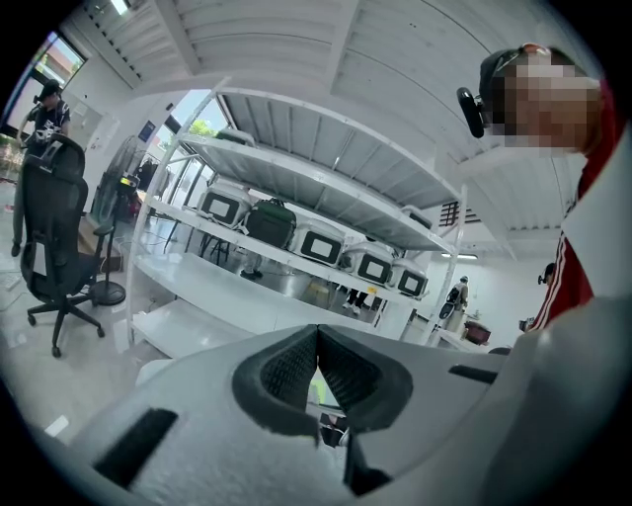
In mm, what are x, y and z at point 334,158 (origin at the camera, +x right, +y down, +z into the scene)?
(168, -774, 1124)

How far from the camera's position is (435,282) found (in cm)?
371.7

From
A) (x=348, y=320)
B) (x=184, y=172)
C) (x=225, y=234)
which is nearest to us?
(x=225, y=234)

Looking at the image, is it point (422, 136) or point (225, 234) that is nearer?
point (225, 234)

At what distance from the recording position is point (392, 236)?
1.138 metres

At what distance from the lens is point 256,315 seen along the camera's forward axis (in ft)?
2.483

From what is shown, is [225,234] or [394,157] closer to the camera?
[225,234]

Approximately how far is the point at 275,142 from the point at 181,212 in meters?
1.009

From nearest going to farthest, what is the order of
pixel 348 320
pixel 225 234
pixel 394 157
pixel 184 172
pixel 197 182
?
pixel 225 234, pixel 394 157, pixel 348 320, pixel 184 172, pixel 197 182

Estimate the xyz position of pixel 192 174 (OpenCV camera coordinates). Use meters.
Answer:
(-4.304, -2.703, 4.033)

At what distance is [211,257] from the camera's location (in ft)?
8.213

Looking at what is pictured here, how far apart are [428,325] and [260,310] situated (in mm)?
1117

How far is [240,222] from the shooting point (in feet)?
2.716

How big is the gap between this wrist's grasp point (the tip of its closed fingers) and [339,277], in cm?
61.1

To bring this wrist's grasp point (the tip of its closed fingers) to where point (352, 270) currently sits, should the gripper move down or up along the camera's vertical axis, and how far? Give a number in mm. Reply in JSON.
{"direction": "down", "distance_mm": 68}

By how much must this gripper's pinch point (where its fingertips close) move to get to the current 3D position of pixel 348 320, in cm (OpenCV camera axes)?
(29.6, 57.4, 113.6)

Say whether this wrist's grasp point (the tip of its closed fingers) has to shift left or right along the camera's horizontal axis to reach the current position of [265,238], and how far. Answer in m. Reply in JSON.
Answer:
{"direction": "left", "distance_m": 0.300}

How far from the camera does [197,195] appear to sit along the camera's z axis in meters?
4.310

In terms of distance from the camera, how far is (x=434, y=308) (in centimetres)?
80.1

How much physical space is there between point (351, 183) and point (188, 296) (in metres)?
1.511

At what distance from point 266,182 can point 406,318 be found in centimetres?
177.2

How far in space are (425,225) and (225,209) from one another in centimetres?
141.6

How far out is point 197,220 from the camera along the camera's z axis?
615 mm

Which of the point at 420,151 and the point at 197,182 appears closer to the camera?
the point at 420,151

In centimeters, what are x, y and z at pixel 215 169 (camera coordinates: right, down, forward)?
(-87.0, -72.2, 108.1)

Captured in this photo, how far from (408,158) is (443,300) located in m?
0.958

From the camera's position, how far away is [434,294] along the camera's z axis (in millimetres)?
3607
